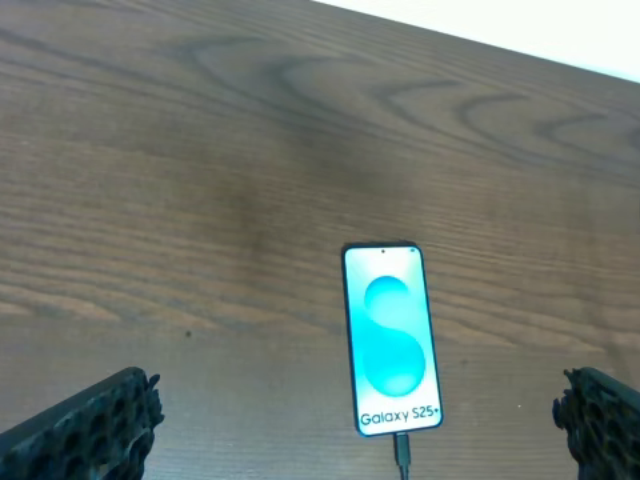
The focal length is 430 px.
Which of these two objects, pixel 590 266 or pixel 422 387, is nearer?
pixel 422 387

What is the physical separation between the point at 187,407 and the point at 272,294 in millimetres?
106

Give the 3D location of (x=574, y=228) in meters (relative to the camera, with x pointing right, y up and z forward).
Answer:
(0.275, 0.012, 0.447)

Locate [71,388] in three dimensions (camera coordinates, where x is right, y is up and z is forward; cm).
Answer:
(-17.6, -10.6, 32.1)

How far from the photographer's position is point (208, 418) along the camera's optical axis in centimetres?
33.1

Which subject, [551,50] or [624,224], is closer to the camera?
[624,224]

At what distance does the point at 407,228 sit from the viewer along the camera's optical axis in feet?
1.338

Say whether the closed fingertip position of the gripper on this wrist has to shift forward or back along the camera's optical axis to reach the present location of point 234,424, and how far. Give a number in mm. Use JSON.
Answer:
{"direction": "forward", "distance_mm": 238}

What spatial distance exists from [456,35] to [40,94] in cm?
42.3

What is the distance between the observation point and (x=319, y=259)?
1.255 ft

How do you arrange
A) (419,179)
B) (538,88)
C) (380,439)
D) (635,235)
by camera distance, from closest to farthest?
(380,439) → (419,179) → (635,235) → (538,88)

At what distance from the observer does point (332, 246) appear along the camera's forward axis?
389 mm

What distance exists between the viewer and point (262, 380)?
0.346 meters

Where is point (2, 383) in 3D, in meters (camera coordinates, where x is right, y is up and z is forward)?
(-0.218, -0.099, 0.315)

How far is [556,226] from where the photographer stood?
44.3 cm

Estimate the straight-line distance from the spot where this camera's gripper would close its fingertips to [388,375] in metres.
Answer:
0.277

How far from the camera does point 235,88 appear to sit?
41.5 centimetres

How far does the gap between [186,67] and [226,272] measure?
0.198 metres

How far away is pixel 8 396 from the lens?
31.3 centimetres

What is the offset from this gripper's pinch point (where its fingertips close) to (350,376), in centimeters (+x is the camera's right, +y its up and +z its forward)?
(1.9, -8.0, 26.4)

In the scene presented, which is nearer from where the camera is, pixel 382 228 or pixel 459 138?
pixel 382 228

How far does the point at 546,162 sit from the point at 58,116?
47.8cm

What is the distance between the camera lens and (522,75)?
49.5 centimetres

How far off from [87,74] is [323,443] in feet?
1.213

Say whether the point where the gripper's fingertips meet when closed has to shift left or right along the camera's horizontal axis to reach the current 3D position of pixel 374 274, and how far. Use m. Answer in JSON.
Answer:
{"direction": "right", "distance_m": 0.041}

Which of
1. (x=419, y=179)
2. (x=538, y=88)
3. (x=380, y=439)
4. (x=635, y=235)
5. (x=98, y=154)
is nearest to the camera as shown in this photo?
(x=380, y=439)

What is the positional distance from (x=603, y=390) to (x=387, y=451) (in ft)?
1.002
